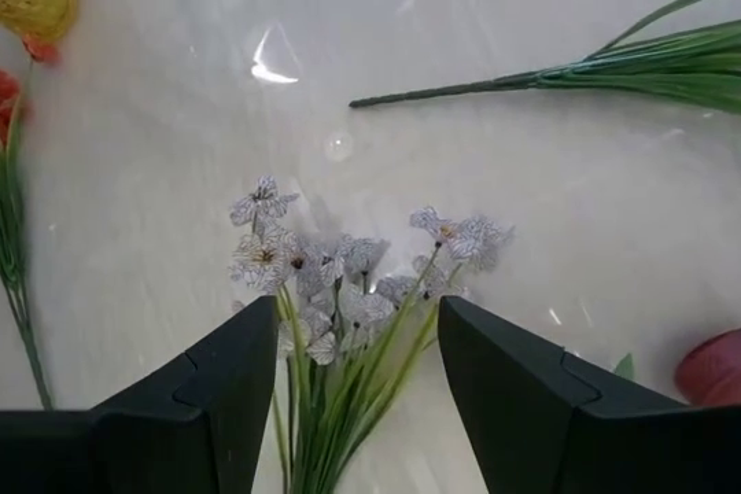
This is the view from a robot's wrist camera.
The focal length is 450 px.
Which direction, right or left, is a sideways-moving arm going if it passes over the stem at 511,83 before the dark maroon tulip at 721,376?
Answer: Right
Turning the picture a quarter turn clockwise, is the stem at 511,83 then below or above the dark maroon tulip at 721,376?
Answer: Above
